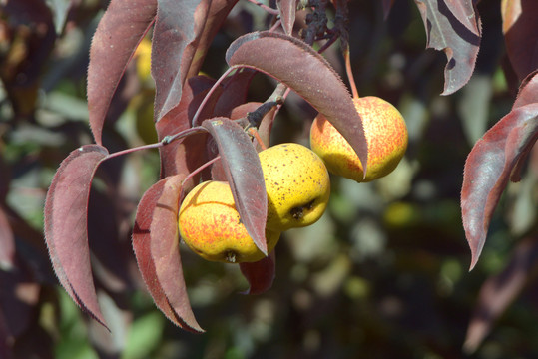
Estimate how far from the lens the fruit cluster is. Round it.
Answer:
44 cm.
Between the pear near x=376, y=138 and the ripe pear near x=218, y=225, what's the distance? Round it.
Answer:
8 cm.
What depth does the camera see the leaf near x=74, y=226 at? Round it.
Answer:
45 cm.
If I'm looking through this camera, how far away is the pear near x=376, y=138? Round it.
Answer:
47 cm.
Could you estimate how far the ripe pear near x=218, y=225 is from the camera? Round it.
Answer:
44 cm.
